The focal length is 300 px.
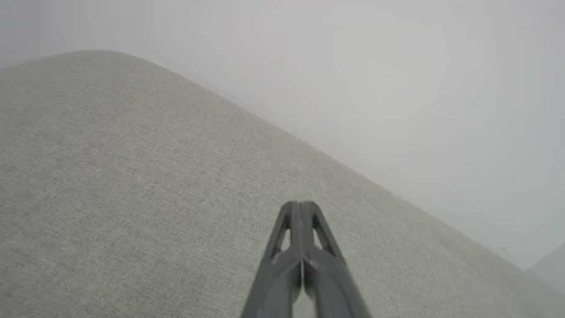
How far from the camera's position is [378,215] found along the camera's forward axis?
34.0 cm

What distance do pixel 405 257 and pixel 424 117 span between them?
0.382 m

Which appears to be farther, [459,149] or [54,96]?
[459,149]

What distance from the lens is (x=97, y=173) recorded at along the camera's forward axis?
238 millimetres

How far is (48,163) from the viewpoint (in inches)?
8.96

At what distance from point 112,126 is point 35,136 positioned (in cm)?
5.9

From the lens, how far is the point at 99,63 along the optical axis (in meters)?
0.374

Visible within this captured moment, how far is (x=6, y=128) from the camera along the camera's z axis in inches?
9.41

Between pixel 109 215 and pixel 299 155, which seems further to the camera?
pixel 299 155

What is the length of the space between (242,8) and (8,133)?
0.394 meters

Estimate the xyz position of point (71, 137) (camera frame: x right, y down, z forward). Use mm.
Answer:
(-175, -18, 258)

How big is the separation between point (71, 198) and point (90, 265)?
0.055 meters

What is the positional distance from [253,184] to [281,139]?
4.46 inches

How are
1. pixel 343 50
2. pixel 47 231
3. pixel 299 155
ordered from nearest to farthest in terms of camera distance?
pixel 47 231, pixel 299 155, pixel 343 50

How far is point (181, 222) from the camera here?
0.761 ft

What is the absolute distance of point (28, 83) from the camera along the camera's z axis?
29.4 centimetres

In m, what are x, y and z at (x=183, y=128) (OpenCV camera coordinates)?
(-0.105, -0.033, 0.327)

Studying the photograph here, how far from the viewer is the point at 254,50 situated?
553 millimetres

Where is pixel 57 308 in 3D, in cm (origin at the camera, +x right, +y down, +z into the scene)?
(-12.0, 8.0, 16.1)

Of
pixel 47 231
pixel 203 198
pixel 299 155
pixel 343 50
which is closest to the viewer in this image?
pixel 47 231

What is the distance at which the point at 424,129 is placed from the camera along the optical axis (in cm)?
60.8

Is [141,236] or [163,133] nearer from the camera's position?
[141,236]

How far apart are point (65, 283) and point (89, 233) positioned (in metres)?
0.035
